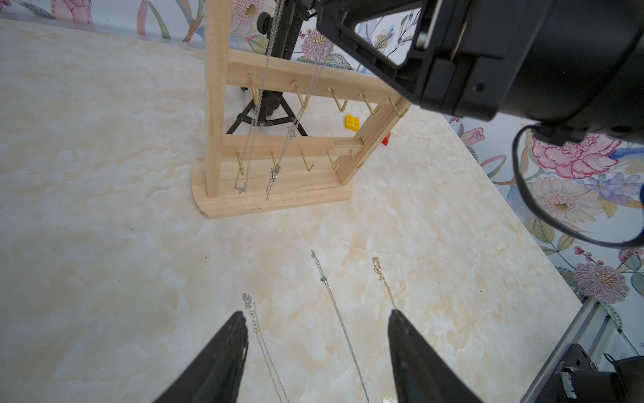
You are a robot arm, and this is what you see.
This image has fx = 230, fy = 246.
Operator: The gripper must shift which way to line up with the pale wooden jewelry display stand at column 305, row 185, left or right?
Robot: left
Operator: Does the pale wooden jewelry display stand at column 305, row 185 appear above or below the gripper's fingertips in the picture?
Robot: above
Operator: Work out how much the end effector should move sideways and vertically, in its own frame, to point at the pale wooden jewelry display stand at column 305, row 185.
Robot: left: 2.1 centimetres, then down: 6.0 centimetres
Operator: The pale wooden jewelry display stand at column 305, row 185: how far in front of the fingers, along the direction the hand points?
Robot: 26.5 centimetres
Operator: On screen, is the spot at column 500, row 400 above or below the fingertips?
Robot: below
